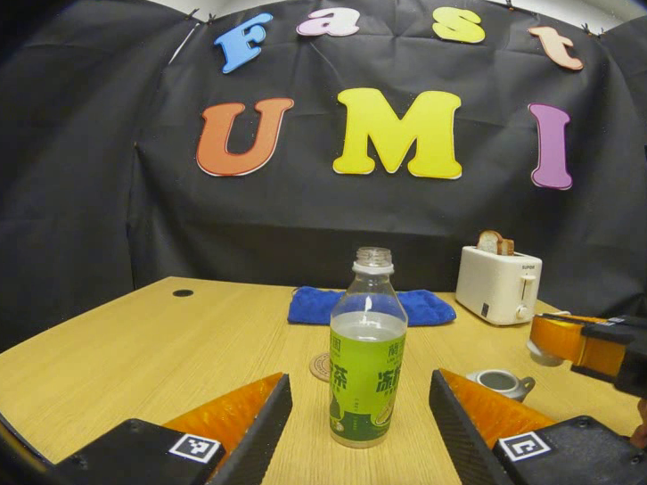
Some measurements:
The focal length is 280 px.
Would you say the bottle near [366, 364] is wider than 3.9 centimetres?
Yes
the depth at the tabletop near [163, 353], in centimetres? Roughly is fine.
Relative to the camera, the tabletop near [163, 353] sits at a depth of 31 centimetres.
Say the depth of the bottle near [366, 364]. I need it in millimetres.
In camera coordinates, the bottle near [366, 364] has a depth of 175 millimetres.
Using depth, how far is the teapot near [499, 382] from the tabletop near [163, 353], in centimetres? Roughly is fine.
The real-world distance between the teapot near [499, 382] and the tabletop near [163, 353] is approximately 42 centimetres.
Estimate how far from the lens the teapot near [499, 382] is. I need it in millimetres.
Seen from the camera, the teapot near [499, 382] lies at a depth of 217 millimetres.
